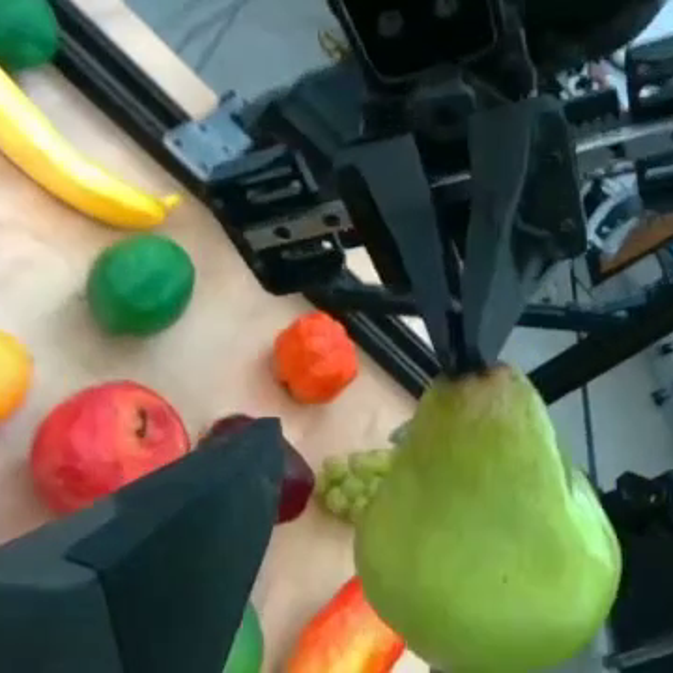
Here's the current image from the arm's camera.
If the red apple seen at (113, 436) and the pear were towed in a line straight toward the camera, would the red apple be in front?
(a) yes
(b) no
Answer: b
If the image were mirrored left to right before planning, on which side, right or left, would the red apple appear?
(a) right
(b) left
Answer: a
Suppose the robot picks up the red apple, then the pear. Which way does its hand move between the picks, left or right?
(a) right
(b) left
Answer: a
If the rule is 'grab the pear unless it is closer to the camera than the red apple', should the pear be grabbed?
(a) no
(b) yes
Answer: a
